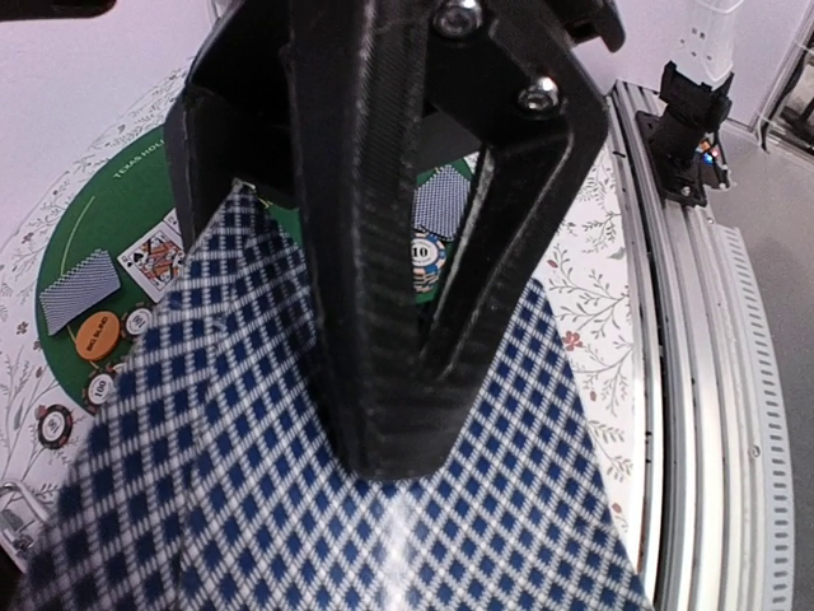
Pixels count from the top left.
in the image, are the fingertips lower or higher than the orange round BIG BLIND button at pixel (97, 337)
lower
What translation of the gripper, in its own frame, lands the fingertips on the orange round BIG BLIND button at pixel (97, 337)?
left 269 millimeters / down 77 millimeters / forward 205 millimeters
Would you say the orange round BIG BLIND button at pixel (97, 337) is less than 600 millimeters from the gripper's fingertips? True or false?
true
